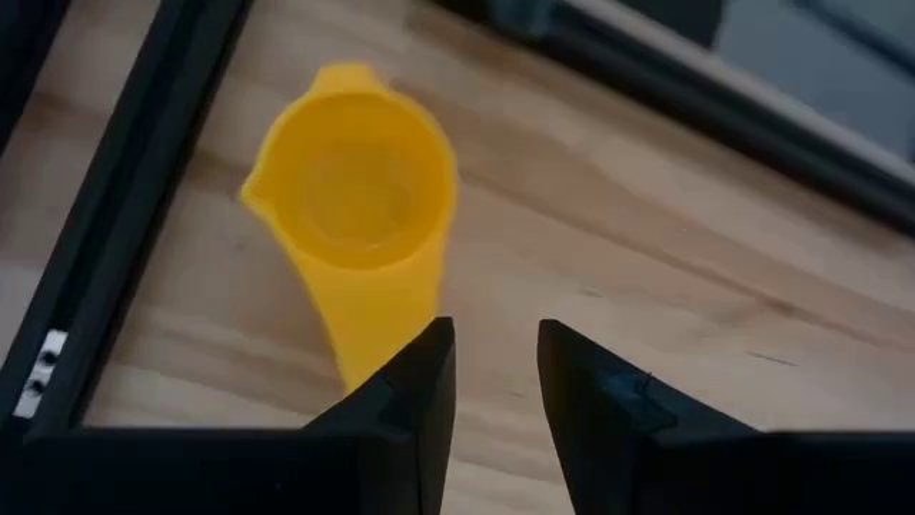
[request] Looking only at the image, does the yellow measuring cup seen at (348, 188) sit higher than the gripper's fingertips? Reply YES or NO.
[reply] YES
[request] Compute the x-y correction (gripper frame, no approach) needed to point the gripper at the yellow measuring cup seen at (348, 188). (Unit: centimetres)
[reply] left: 5.5, then up: 2.0
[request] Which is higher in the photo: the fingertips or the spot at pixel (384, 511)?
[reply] the fingertips
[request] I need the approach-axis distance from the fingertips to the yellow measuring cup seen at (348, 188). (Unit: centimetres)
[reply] 8.8
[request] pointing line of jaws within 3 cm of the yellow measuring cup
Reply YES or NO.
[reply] NO
